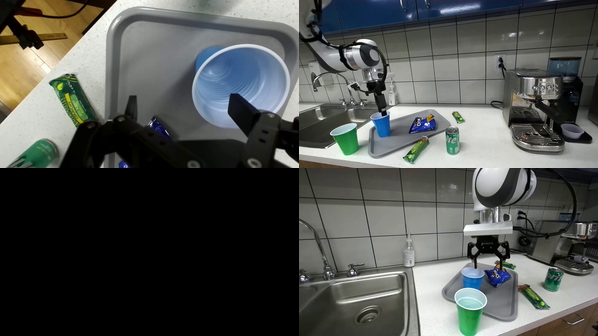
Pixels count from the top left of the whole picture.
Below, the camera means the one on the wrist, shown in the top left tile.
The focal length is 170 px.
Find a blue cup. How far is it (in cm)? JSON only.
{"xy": [217, 70], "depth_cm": 28.6}
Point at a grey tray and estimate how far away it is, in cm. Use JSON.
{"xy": [151, 58], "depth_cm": 29.5}
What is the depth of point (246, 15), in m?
0.26
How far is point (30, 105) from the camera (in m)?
0.36
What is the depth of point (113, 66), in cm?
29.7
